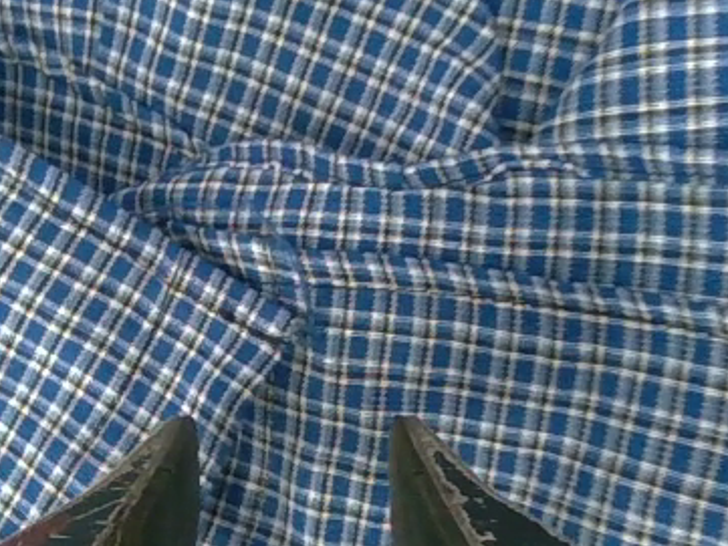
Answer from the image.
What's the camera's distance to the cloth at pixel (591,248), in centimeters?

Roughly 15.1 cm.

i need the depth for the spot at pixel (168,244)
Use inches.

Roughly 6.2 in.

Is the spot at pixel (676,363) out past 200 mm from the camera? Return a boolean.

False

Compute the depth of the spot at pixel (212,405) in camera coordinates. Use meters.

Roughly 0.154 m.

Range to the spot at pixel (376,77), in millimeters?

Roughly 160 mm.

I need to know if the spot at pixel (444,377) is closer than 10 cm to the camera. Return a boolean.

False

